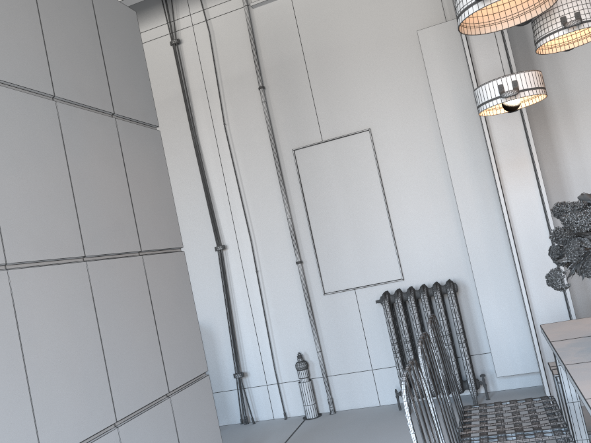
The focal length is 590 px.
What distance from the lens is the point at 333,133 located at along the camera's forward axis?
17.0 feet

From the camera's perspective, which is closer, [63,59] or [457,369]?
[63,59]

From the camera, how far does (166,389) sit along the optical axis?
3.29 meters

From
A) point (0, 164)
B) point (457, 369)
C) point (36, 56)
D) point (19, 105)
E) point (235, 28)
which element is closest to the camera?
point (0, 164)

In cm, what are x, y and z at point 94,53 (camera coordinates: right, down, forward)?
(-115, -96, 335)

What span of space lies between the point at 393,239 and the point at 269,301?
4.17 feet

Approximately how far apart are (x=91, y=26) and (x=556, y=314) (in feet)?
11.6

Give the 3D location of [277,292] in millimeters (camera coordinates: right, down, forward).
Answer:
(-163, 650, 5329)

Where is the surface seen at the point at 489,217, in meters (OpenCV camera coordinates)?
(1.53, -0.03, 4.63)

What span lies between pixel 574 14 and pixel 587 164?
210 centimetres

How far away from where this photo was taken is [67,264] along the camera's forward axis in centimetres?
274

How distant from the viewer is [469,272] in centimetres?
484

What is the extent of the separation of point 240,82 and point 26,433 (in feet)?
12.6

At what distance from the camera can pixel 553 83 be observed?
4.49 m

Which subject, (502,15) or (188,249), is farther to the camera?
(188,249)

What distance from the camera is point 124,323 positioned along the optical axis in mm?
3056

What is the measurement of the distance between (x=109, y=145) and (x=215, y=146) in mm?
2256

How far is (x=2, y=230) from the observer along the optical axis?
2.41m

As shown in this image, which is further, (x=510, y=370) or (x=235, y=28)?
(x=235, y=28)

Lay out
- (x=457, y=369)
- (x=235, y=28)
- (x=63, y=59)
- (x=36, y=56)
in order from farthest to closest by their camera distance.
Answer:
1. (x=235, y=28)
2. (x=457, y=369)
3. (x=63, y=59)
4. (x=36, y=56)

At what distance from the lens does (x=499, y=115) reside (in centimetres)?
418

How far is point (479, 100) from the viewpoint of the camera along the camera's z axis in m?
2.86

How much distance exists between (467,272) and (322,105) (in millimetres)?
1905
